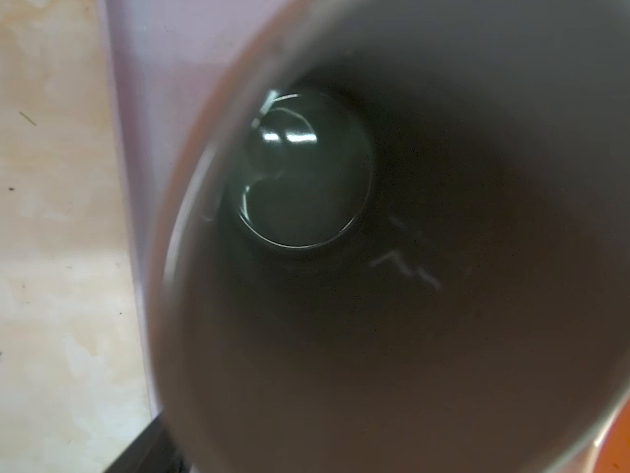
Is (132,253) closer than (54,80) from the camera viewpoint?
No

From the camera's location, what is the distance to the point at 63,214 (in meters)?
0.13

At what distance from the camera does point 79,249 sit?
136mm

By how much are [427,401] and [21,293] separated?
163 millimetres

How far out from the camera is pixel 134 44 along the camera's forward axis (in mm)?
115

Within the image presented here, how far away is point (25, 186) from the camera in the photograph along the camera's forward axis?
12.4cm

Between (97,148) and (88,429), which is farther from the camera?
(88,429)

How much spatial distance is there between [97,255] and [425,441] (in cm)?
14.1

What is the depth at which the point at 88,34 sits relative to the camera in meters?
0.12

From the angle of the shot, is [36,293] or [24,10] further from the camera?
[36,293]

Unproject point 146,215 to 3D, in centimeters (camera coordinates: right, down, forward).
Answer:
(-7.1, -0.8, 13.5)

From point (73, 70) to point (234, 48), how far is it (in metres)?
0.06

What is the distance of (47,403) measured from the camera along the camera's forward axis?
0.15 meters

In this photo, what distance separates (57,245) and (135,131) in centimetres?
5.7

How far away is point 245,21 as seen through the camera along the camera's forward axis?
123 mm

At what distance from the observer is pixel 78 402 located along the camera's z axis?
0.514ft

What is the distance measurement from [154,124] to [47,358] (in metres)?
0.11

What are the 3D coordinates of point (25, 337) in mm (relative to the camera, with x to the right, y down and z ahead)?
(-127, 41, 142)

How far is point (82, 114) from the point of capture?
12.2 centimetres

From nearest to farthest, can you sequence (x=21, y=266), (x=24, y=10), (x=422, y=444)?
(x=422, y=444) < (x=24, y=10) < (x=21, y=266)

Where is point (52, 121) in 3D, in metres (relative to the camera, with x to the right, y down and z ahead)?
(-0.100, -0.041, 0.120)

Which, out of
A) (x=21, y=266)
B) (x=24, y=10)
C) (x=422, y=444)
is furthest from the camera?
(x=21, y=266)

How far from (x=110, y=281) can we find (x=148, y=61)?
8.8cm
